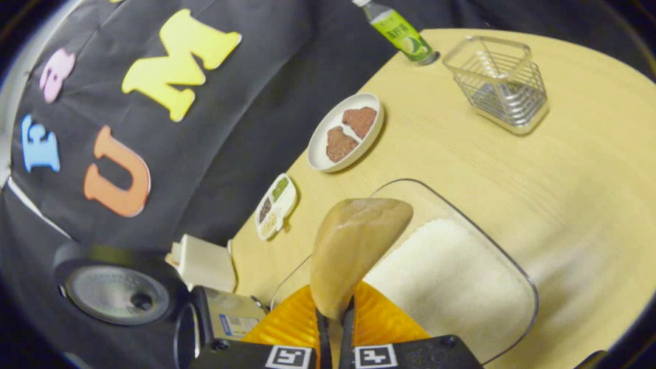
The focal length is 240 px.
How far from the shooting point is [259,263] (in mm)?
523

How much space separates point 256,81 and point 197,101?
0.198 meters

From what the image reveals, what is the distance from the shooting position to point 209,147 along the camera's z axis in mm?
673

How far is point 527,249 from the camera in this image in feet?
0.521

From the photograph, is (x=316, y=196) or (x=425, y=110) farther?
(x=316, y=196)

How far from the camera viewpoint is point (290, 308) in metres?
0.103

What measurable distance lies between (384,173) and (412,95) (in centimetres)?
20.0

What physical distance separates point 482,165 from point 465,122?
0.091 meters

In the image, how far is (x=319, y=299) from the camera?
101 millimetres

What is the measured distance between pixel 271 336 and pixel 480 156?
300 mm

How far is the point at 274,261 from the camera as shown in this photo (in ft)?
1.572

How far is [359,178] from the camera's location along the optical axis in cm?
41.6

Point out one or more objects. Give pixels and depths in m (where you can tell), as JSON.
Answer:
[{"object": "square wire chopstick holder", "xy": [501, 83]}, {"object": "round pale wooden table", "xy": [595, 160]}, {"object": "light wooden spoon", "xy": [352, 249], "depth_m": 0.086}, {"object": "shallow clear glass tray", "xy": [507, 271]}]

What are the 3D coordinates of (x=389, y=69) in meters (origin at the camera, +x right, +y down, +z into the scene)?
(0.162, -0.343, 0.539)

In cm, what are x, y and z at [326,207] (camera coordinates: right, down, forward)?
(-0.3, 4.8, 44.4)

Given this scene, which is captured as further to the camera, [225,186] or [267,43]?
[225,186]

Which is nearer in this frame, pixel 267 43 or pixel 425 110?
pixel 425 110

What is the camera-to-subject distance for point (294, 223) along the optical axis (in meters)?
0.499
